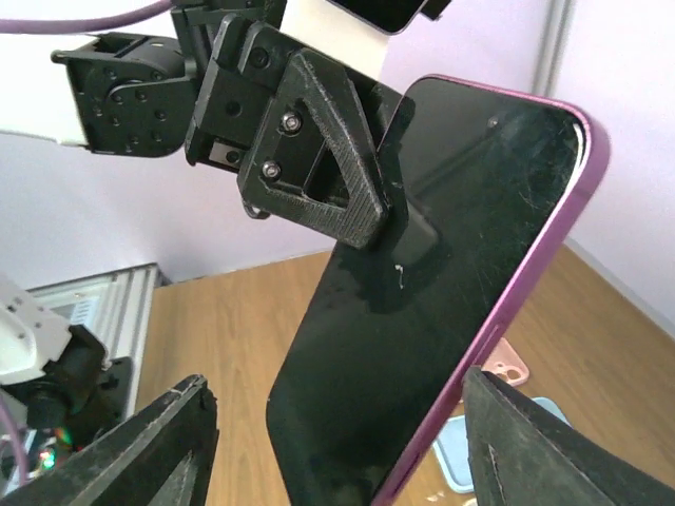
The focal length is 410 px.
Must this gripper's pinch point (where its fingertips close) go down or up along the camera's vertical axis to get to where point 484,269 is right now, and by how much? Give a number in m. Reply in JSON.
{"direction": "up", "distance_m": 0.030}

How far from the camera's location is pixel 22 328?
37.8 cm

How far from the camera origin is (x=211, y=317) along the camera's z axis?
64.2cm

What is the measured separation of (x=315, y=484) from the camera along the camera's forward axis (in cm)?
12.9

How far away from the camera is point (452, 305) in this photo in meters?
0.095

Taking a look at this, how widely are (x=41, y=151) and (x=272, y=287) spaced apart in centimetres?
39.3

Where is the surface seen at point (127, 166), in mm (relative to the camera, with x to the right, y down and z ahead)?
(-330, -138, 637)

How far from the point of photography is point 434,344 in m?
0.098

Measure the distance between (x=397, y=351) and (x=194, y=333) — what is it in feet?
1.866

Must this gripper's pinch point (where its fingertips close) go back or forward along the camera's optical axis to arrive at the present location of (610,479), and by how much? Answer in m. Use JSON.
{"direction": "back", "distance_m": 0.043}

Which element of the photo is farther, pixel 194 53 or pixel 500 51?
pixel 500 51

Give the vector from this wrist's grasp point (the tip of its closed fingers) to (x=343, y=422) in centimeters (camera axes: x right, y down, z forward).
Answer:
(0.1, 1.7, 2.7)

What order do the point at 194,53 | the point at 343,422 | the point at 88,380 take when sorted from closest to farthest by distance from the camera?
the point at 343,422 < the point at 194,53 < the point at 88,380

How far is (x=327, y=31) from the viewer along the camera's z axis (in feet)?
0.557

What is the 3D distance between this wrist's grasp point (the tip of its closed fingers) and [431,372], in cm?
2.2

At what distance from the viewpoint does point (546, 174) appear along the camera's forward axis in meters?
0.081

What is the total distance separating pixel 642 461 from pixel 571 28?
0.602 m

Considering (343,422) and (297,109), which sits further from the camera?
(297,109)

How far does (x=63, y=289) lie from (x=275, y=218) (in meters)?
0.393

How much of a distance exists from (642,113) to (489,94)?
595 millimetres

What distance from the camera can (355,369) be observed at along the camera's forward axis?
12.3 centimetres

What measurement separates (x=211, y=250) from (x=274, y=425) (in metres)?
0.643

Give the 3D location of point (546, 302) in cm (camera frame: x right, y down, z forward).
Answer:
(30.7, 7.0, 60.7)

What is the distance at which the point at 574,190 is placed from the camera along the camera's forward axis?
0.251ft

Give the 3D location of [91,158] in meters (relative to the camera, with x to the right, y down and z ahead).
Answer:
(-0.374, -0.145, 0.617)

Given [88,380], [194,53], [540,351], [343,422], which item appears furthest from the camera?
[540,351]

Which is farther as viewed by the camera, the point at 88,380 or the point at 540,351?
the point at 540,351
